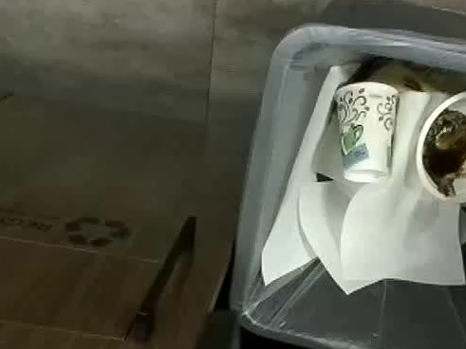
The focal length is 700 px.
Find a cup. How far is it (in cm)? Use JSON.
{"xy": [365, 101], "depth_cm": 82.2}
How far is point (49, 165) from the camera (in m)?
1.140
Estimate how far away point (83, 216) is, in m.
1.006
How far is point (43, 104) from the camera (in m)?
1.359
